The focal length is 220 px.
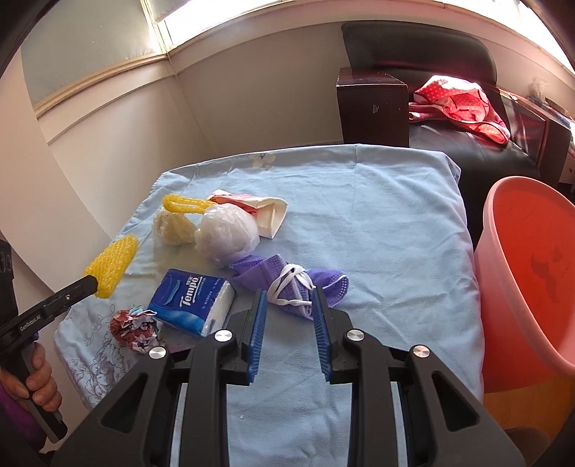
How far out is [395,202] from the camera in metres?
0.218

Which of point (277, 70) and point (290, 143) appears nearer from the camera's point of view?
point (277, 70)

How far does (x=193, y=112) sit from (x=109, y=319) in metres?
1.422

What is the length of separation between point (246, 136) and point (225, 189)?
45.94 inches

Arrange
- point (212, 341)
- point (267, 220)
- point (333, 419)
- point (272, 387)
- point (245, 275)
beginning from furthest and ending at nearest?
1. point (267, 220)
2. point (245, 275)
3. point (272, 387)
4. point (333, 419)
5. point (212, 341)

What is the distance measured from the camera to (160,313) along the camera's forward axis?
0.162m

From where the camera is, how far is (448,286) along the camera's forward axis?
138mm

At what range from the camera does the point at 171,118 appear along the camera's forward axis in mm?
1054

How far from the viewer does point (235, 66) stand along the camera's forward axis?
3.117 ft

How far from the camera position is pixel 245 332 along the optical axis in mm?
82

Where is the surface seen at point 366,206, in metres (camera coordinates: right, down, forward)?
(0.083, -0.033, 0.226)

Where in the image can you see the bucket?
[532,273]

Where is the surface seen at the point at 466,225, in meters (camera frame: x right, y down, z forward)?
(0.175, -0.012, 0.166)

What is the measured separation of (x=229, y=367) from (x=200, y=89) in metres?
1.487

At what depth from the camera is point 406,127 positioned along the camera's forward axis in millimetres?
459

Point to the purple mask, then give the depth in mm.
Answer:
(288, 280), 164 mm

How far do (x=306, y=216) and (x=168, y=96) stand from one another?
1.335 meters

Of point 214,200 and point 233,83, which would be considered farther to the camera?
point 233,83

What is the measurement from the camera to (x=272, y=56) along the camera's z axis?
0.888m
